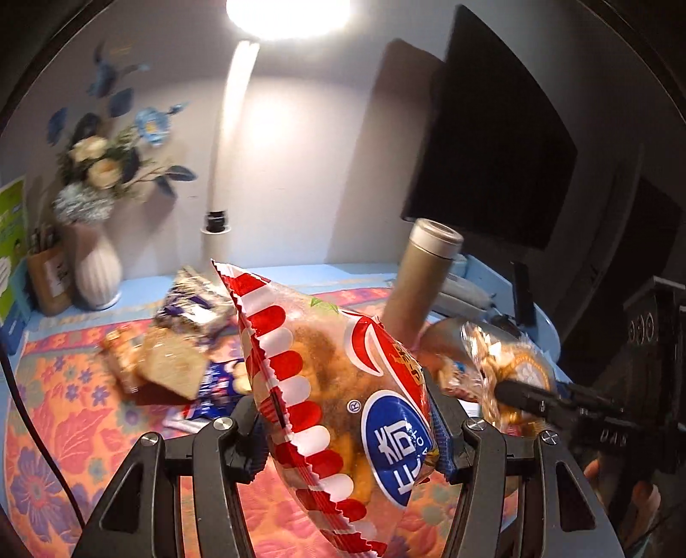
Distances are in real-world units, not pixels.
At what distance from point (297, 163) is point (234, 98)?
194mm

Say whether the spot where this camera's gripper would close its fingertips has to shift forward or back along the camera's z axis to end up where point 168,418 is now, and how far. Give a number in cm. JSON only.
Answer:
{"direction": "forward", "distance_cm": 9.2}

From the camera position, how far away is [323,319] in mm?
85

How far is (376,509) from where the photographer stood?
0.062 m

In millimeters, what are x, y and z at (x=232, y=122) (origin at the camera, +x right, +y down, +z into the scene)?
(-160, -258, 286)

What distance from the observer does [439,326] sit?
1.229 ft

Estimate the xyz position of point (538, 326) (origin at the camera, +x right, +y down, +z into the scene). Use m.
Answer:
(0.503, 0.060, 0.548)

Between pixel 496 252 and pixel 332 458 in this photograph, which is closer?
pixel 332 458

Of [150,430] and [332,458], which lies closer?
[332,458]

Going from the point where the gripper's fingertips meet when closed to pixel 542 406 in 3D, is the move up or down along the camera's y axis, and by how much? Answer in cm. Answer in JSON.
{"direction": "down", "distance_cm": 2.8}

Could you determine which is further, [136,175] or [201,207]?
[201,207]

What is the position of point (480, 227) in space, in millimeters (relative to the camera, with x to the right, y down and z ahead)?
(370, -208, 631)

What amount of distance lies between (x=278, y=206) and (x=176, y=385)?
379 mm

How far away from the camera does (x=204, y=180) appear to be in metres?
0.379

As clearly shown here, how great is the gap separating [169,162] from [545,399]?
53.6 centimetres

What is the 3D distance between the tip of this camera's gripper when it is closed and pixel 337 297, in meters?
0.355

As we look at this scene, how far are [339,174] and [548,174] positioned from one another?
0.787 meters

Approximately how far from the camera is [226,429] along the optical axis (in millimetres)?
72

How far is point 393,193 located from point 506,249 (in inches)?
26.57

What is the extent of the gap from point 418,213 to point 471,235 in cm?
37.5

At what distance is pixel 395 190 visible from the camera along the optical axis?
0.575 metres

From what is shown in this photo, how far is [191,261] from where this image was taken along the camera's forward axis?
1.497ft

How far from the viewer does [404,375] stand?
0.289 feet

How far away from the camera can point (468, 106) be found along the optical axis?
0.384 m

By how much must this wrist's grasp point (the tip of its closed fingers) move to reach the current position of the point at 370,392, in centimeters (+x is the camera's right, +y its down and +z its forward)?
(0.8, -0.8, -5.3)

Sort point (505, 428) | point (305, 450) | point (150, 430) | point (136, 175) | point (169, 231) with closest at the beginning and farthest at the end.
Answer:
1. point (305, 450)
2. point (505, 428)
3. point (150, 430)
4. point (136, 175)
5. point (169, 231)

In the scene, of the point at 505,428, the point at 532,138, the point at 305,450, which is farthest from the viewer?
the point at 532,138
